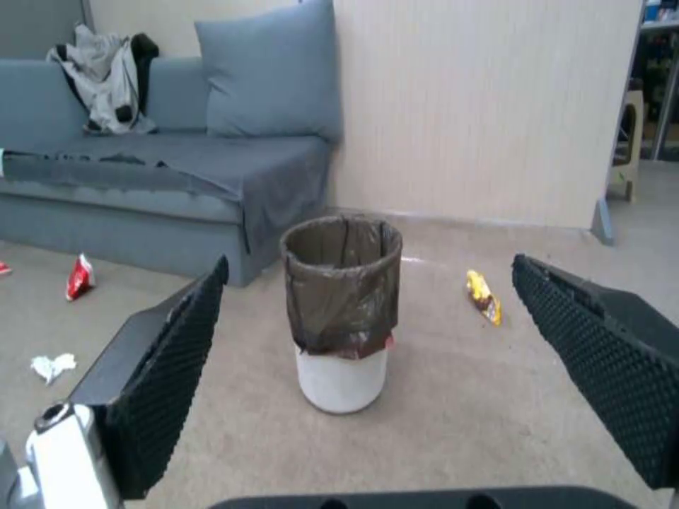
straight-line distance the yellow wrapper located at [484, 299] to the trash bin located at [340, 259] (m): 0.482
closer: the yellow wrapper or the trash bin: trash bin
